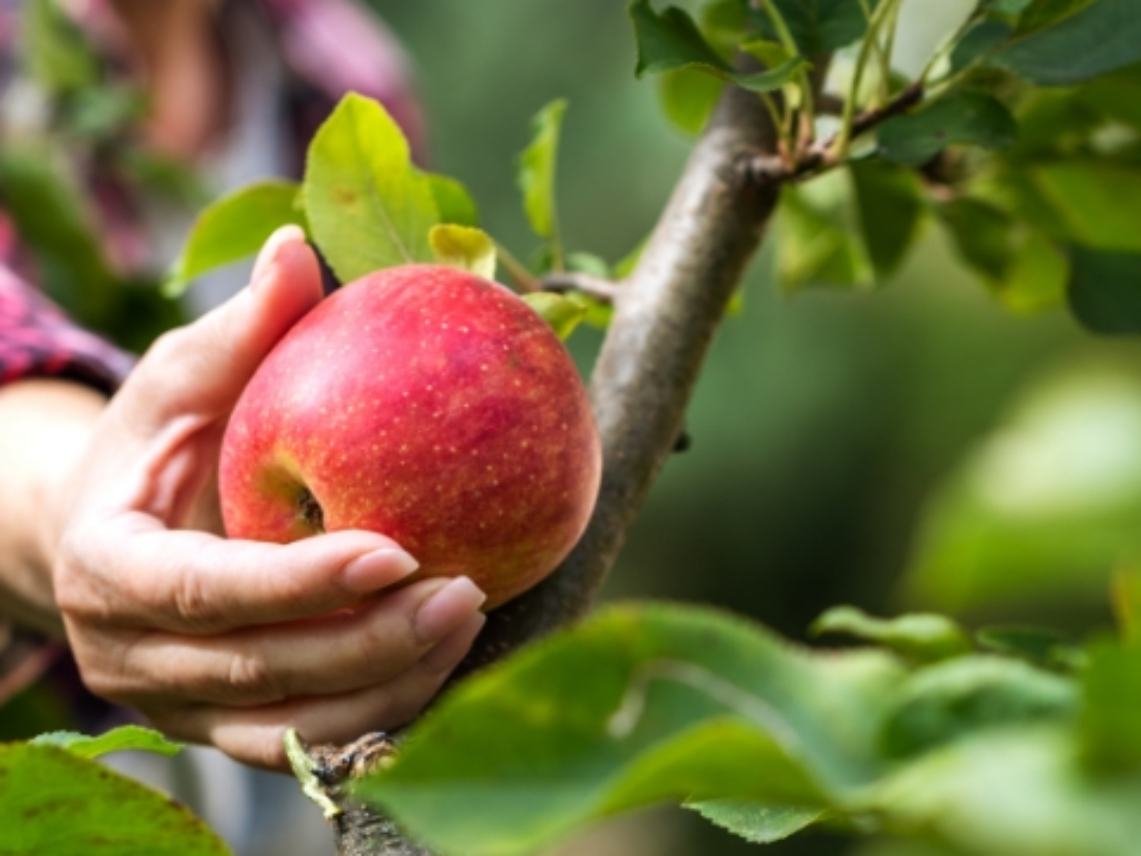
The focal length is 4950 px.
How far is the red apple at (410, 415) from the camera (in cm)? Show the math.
Opposite edges: (220, 446), (600, 444)
True size ≈ 7.2 cm
Apparent size = √((600 - 220)² + (446 - 444)²) = 380 px
Distance = focal length · true size / apparent size = 4950 · 7.2 / 380 = 93.8 cm
